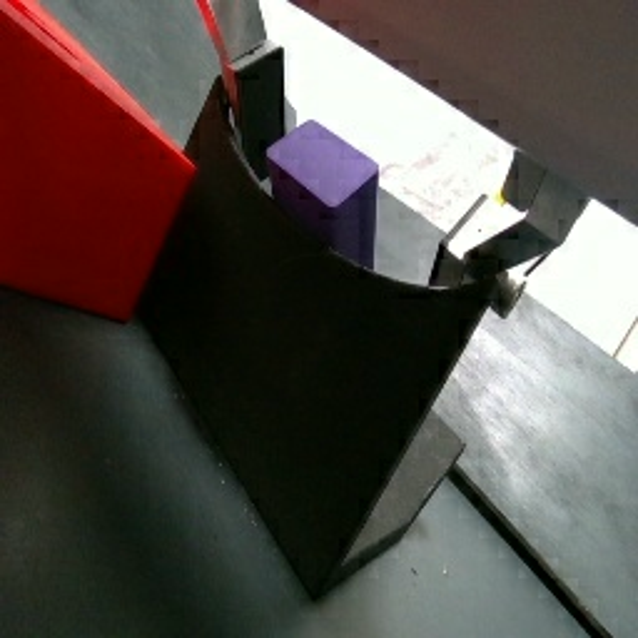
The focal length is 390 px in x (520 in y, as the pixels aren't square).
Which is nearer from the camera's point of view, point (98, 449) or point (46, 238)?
point (98, 449)

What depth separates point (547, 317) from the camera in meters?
0.392

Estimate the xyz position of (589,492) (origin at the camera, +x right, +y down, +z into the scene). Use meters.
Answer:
(0.208, 0.096, 0.289)

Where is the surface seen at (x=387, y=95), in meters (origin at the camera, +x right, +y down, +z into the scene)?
(0.122, -0.271, 0.622)

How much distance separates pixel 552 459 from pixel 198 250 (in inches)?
11.73

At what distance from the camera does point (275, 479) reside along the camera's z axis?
11.2 cm

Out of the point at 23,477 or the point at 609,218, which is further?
the point at 609,218

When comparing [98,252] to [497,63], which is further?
[98,252]

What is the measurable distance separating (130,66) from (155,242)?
292mm

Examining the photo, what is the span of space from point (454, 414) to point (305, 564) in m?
0.249

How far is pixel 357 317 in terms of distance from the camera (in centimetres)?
10.5

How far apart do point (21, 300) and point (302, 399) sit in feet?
0.268

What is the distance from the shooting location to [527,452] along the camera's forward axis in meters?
0.305

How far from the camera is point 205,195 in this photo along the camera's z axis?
14.2cm

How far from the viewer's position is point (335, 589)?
10.6 cm

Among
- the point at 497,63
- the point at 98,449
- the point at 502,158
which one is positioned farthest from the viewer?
the point at 502,158

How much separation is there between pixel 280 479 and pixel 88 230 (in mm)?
80

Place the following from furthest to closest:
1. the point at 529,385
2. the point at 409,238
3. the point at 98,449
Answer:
the point at 409,238, the point at 529,385, the point at 98,449

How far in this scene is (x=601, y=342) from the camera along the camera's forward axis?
422 millimetres

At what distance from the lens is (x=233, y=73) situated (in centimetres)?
13.7

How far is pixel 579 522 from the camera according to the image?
0.276 metres

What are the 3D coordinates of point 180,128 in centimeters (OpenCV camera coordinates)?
(-13.5, -14.9, 40.0)
